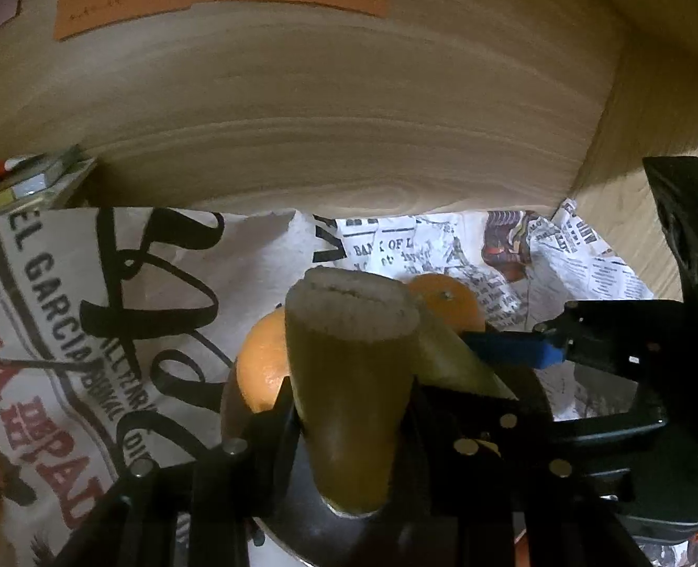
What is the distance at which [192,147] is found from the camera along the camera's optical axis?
176 millimetres

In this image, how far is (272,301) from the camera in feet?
0.68

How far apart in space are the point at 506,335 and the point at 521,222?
0.26 metres

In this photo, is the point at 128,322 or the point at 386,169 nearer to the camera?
the point at 128,322

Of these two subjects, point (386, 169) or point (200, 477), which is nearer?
point (200, 477)

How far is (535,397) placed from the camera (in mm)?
174

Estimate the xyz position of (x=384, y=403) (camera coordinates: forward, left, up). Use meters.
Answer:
(0.085, -0.010, -0.033)

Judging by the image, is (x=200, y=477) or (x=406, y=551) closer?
(x=200, y=477)

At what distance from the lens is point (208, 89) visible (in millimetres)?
155

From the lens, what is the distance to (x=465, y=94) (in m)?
0.22

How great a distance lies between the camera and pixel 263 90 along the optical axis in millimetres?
170

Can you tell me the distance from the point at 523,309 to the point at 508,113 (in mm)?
186

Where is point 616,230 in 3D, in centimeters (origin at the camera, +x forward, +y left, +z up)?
(29.2, -33.0, 7.2)

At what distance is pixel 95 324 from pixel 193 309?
63 mm

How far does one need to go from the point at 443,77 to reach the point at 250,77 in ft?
0.46

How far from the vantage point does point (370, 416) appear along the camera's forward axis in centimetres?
8.4

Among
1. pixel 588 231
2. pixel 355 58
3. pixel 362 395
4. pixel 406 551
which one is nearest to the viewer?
pixel 362 395

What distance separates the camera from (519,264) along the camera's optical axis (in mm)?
327

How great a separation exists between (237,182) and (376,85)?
11.8 centimetres

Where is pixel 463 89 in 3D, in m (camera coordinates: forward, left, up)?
(0.214, -0.091, 0.158)

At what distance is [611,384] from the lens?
0.683ft

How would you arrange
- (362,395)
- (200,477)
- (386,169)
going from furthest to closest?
(386,169) > (362,395) > (200,477)

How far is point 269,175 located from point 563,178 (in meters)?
0.35
